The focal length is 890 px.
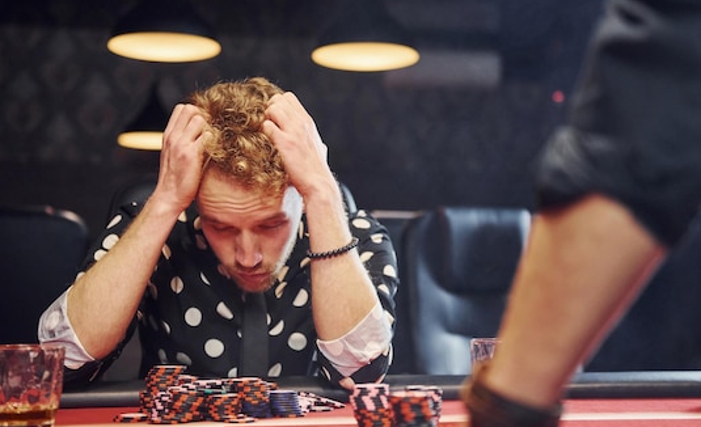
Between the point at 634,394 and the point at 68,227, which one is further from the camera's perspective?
the point at 68,227

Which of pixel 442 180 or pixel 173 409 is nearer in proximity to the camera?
pixel 173 409

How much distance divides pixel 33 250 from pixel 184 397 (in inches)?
79.7

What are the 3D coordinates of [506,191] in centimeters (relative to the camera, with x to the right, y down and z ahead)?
(117, -16, 669)

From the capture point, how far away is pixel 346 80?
255 inches

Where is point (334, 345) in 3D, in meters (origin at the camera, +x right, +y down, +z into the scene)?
(-0.03, 0.28, 1.87)

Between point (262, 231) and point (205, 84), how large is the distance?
4323 mm

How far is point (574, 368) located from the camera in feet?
1.80

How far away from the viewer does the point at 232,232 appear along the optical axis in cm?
201

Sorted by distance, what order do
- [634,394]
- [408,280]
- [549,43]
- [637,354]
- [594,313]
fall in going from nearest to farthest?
[594,313], [634,394], [408,280], [637,354], [549,43]

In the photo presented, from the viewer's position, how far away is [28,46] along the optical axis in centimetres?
604

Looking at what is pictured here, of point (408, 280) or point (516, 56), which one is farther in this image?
point (516, 56)

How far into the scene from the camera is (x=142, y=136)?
16.1ft

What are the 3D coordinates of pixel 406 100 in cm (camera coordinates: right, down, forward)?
(41, -83, 652)

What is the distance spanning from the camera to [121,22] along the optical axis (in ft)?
11.7

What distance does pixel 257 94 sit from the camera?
213cm

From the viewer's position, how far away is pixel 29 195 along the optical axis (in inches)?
232

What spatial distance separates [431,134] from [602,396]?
4.92 meters

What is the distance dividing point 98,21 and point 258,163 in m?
4.62

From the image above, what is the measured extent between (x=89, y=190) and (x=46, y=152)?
384 mm

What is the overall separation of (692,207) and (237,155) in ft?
5.00

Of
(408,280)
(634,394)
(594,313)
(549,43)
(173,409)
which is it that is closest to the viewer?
(594,313)

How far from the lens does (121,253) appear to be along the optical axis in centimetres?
195
